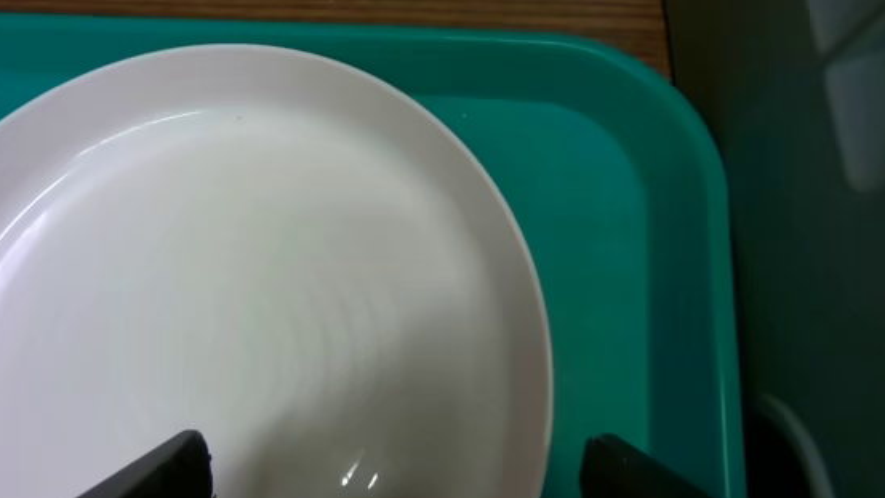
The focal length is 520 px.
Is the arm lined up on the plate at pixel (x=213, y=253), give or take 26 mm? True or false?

False.

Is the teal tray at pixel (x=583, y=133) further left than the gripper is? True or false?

False.

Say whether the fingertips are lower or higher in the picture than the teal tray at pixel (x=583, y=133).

In the picture, the fingertips appear lower than the teal tray at pixel (x=583, y=133).

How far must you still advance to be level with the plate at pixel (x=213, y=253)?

6.9 cm from the fingertips.

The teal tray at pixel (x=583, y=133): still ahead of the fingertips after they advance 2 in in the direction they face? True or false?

True.

